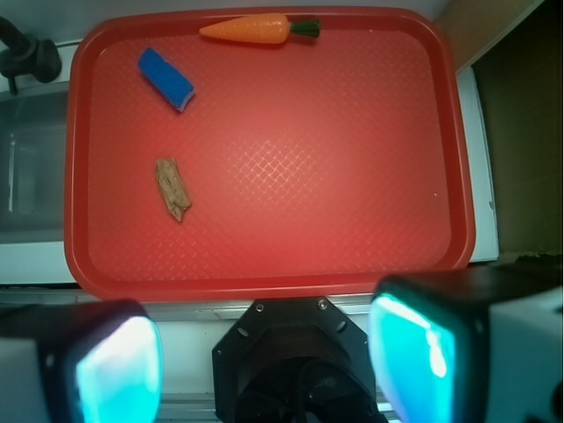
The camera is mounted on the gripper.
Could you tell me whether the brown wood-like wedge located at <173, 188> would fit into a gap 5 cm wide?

Yes

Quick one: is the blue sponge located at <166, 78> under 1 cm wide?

No

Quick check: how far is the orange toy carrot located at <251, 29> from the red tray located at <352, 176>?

Roughly 18.6 cm

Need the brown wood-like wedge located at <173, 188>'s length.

Roughly 6.0 cm

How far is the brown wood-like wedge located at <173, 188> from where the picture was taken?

Roughly 29.1 cm

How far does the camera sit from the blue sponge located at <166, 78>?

Roughly 29.4 cm

